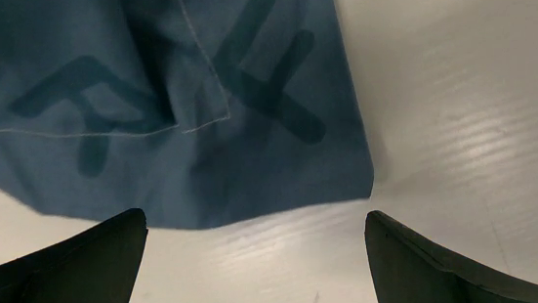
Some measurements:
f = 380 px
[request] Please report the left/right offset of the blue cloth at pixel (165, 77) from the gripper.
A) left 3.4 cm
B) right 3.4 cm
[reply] A
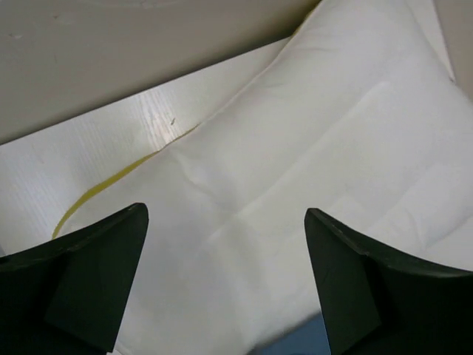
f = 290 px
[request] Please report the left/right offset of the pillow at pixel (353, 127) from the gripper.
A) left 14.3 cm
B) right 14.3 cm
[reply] B
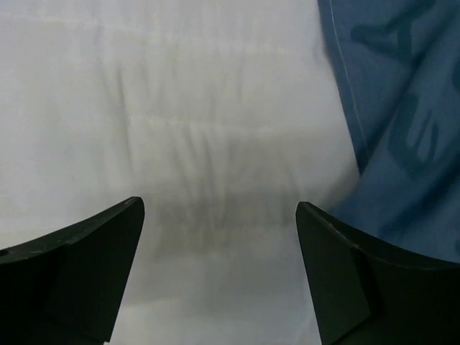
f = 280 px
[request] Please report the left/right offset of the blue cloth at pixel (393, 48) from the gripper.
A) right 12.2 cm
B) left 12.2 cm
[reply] A
